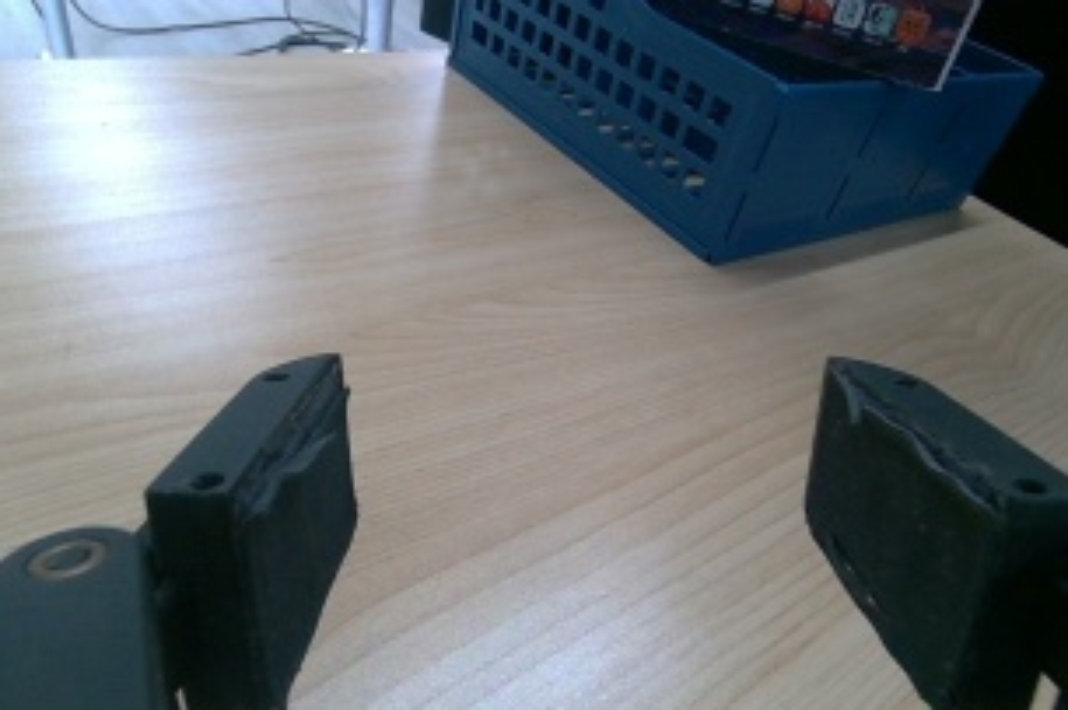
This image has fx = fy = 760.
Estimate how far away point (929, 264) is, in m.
0.431
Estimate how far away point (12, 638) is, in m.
0.060
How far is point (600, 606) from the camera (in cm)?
21.8
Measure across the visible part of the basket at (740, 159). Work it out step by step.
Physical size ≈ 30.3 cm
Edges: (502, 103), (980, 171)
Size in the image = √((980 - 502)² + (171 - 103)²) = 483 px
